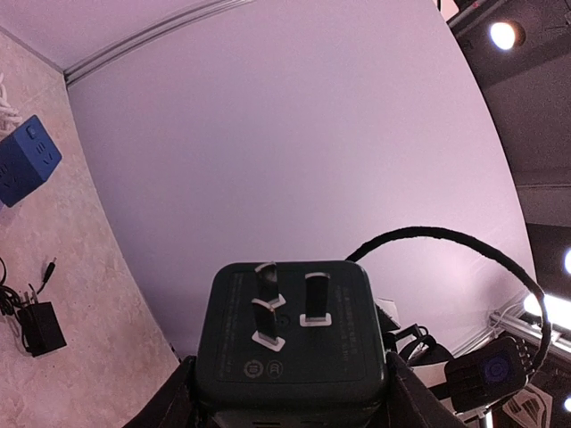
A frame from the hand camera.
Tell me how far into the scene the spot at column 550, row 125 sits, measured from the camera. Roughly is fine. Its depth is about 1.80 m.
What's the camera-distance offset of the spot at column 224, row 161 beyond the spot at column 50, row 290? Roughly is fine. The spot at column 224, row 161 sits 0.34 m further back.
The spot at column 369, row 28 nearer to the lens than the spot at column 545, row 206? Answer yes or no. Yes
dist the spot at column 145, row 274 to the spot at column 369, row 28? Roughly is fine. Around 0.76 m, point to point.
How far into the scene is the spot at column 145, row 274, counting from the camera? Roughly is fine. Looks like 0.62 m.
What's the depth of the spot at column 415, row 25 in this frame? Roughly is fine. Approximately 0.66 m.
